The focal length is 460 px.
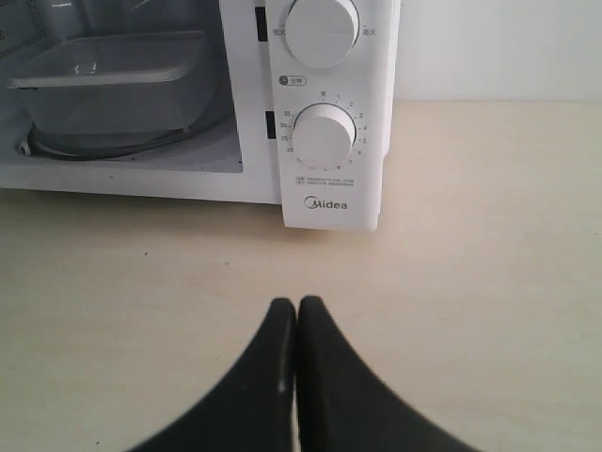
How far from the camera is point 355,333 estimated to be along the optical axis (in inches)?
13.07

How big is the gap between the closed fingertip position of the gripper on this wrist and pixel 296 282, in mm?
260

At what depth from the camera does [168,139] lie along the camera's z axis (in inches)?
18.58

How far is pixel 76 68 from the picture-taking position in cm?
46.4

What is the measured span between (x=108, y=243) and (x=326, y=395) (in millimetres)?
405

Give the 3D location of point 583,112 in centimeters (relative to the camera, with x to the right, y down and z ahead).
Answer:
(36.6, -12.0, 60.3)

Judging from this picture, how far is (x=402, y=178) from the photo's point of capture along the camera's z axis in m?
0.498

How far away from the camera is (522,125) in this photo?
1.914 feet

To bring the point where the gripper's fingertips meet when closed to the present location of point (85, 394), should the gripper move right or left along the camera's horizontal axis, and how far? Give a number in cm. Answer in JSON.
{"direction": "left", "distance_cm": 13.9}

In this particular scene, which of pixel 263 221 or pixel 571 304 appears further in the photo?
pixel 263 221

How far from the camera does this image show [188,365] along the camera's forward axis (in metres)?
0.319

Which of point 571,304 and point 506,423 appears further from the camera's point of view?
point 571,304

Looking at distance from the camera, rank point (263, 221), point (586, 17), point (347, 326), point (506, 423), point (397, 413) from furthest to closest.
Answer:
point (586, 17) > point (263, 221) > point (347, 326) > point (506, 423) > point (397, 413)

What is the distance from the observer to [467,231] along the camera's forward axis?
420 mm

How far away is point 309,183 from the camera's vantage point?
37.4cm

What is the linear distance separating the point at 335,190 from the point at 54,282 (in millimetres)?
250

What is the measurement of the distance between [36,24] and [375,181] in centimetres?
47.5

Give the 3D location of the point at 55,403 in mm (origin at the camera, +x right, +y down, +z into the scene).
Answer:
(-156, 127, 301)

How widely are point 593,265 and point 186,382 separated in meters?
0.325

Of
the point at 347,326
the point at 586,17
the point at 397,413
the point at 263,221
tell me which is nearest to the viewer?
the point at 397,413

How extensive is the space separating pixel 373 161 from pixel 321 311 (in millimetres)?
263

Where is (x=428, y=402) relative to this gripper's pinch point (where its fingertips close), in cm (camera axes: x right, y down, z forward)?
(8.0, 8.8, 16.6)

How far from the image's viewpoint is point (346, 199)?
1.240 ft

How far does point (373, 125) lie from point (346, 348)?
0.879ft

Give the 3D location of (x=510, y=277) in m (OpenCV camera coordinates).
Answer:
(0.167, 0.056, 0.370)

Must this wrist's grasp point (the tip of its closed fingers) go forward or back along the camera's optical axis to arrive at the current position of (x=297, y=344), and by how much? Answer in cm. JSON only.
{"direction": "back", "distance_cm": 2.4}

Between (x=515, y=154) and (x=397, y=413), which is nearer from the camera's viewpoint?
(x=397, y=413)
